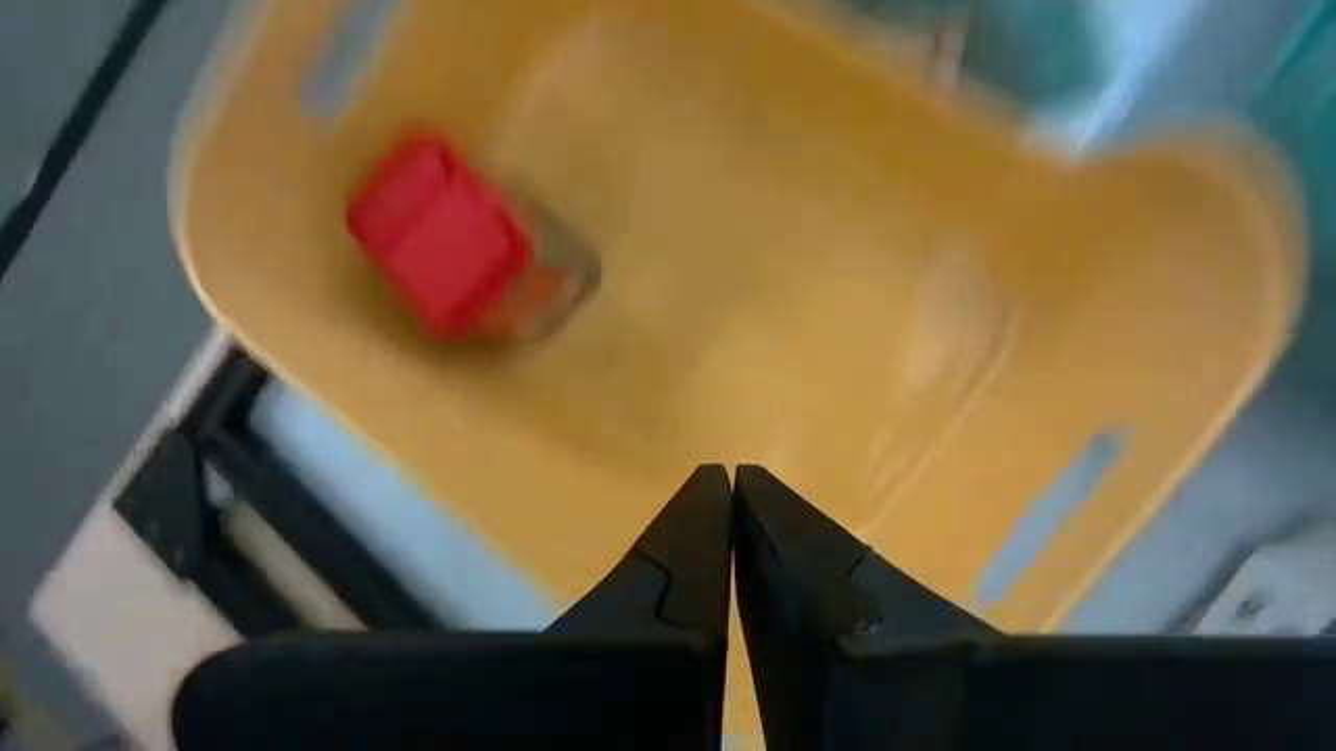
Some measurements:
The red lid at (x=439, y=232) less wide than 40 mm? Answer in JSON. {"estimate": false}
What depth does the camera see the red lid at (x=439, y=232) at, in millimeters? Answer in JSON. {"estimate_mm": 228}
